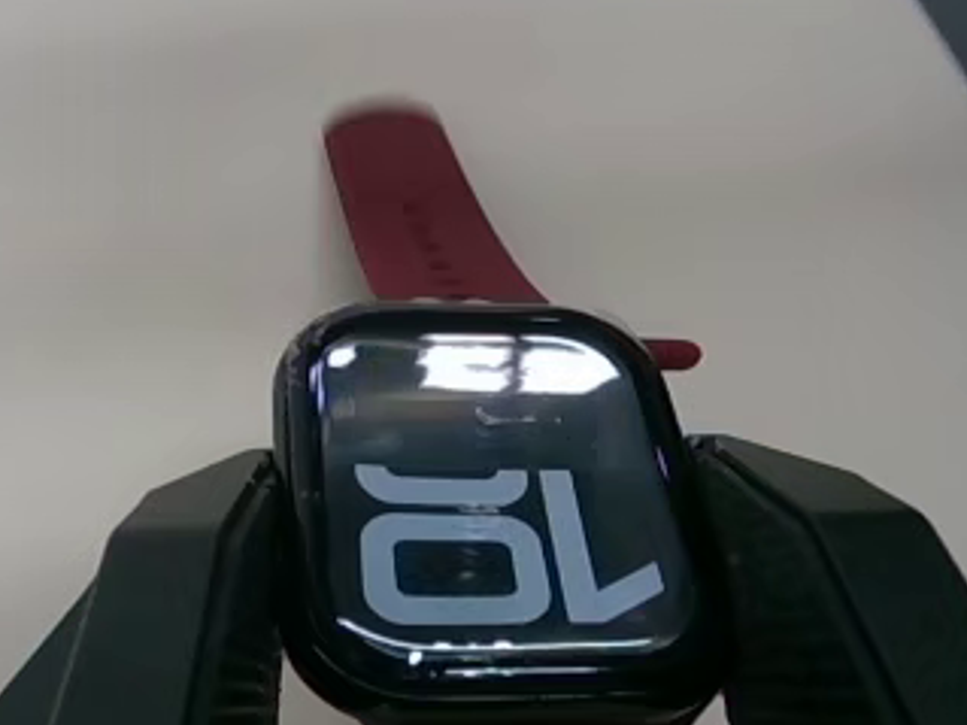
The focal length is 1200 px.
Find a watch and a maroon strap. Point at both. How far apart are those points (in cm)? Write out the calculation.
Watch: at (513, 611), depth ≈ 8.6 cm
Maroon strap: at (419, 229), depth ≈ 16.1 cm
Gap across the image ≈ 3.6 cm
Depth gap = 16.1 − 8.6 = 7.5 cm
Distance = √(gap across the image² + depth gap²) = √(3.6² + 7.5²) = 8.3 cm
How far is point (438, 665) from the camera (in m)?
0.08
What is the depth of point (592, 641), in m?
0.09
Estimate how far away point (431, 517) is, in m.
0.09
